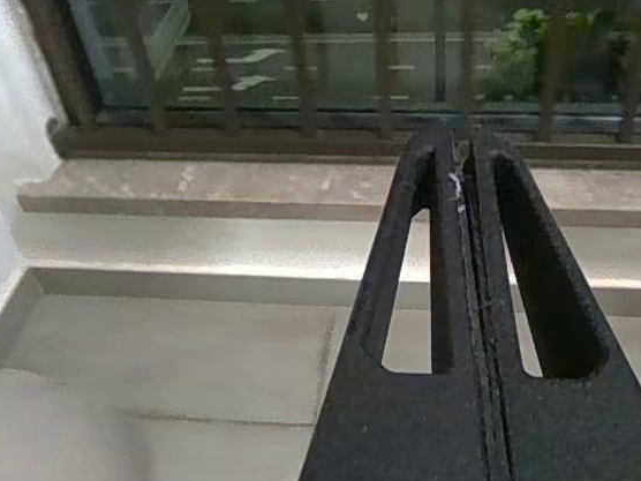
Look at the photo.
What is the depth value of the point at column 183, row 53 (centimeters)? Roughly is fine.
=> 121 centimeters
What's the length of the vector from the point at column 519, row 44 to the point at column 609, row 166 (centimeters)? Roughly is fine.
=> 26 centimeters
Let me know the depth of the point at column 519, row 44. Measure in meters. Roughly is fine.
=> 1.09 meters
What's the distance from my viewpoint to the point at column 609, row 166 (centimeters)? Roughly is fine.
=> 118 centimeters
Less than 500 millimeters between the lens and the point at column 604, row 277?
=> no
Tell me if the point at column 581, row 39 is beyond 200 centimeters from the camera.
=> no
